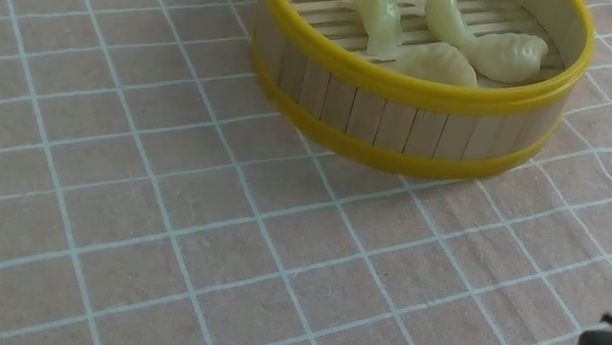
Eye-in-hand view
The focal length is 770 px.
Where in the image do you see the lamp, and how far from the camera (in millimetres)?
lamp not found
Which one is closer to the lens, the point at (498, 314) or the point at (215, 80), in this image?
point at (498, 314)
Guess how far the point at (545, 204) is from the lens. In millimetres, please. Digits only.
500
